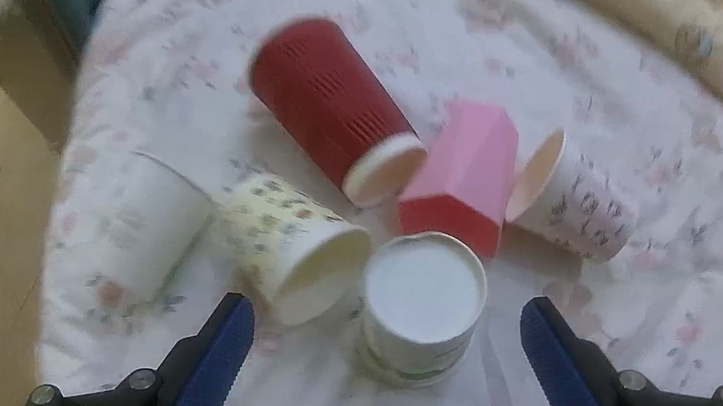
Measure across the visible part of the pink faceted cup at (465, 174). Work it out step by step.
Actual span: about 5.5 cm
Edge pixels: (423, 162), (513, 188)
Apparent span = sqrt((513 - 423)^2 + (188 - 162)^2) = 94 px
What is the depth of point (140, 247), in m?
0.197
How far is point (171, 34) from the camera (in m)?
0.372
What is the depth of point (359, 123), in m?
0.233
